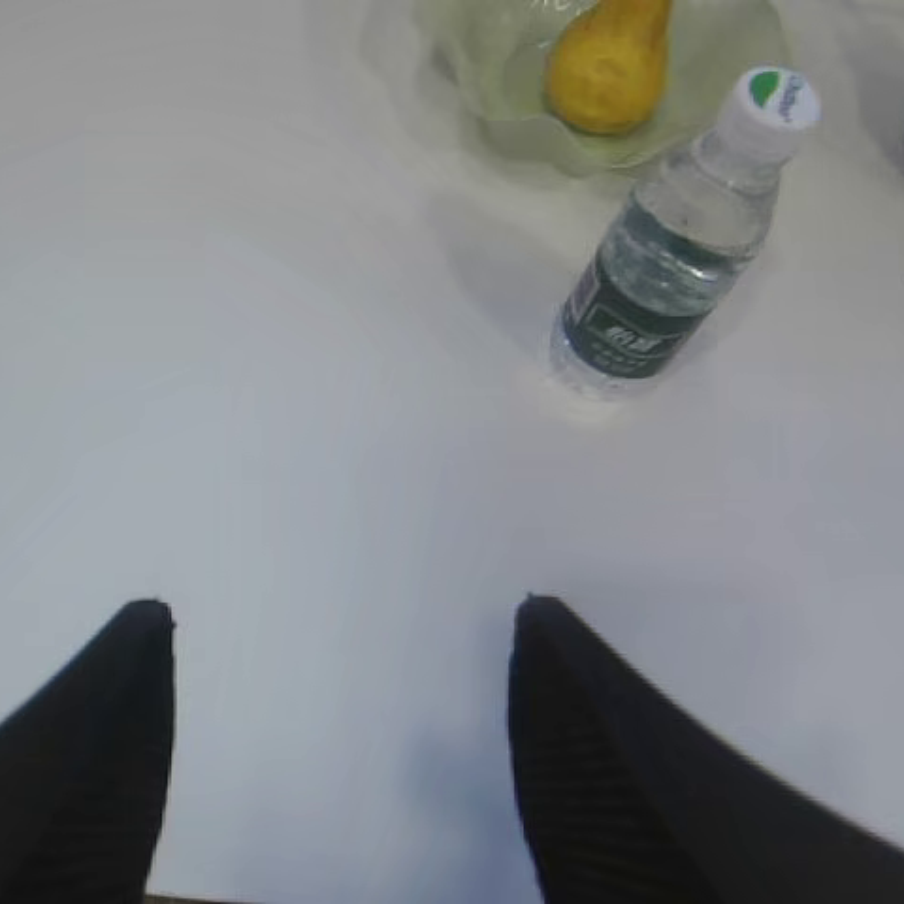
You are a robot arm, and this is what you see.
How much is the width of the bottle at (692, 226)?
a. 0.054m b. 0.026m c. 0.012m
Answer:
a
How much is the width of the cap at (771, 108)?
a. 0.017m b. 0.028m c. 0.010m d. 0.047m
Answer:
b
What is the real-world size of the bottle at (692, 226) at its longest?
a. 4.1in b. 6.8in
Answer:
b
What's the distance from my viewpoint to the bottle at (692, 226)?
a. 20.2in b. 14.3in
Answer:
b
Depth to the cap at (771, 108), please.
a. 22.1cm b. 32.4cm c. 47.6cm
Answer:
b
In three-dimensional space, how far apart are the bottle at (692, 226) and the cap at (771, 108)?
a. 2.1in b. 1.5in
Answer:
a
